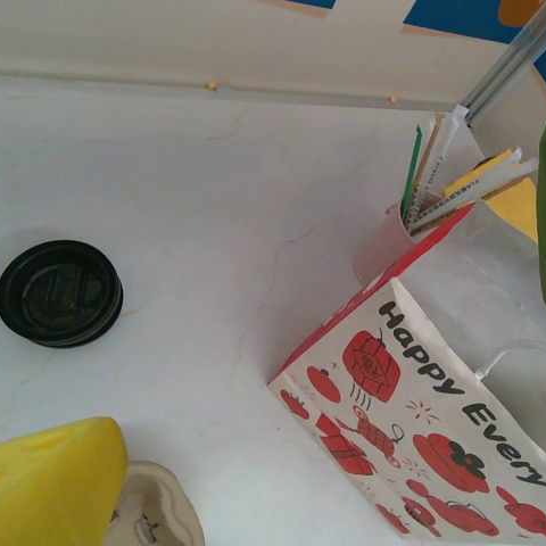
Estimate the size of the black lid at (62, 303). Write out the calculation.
Real size ≈ 9.3 cm
Edges: (34, 246), (83, 344)
Apparent size = sqrt((83 - 34)^2 + (344 - 246)^2) = 110 px
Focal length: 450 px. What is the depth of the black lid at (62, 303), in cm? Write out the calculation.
Distance from the camera = focal length * real size / apparent size = 450 * 9.3 / 110 = 38.0 cm
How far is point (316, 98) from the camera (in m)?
0.72
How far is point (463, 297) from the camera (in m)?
0.38
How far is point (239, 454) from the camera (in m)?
0.41
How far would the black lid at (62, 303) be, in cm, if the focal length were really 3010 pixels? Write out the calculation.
Distance from the camera = focal length * real size / apparent size = 3010 * 9.3 / 110 = 254.5 cm
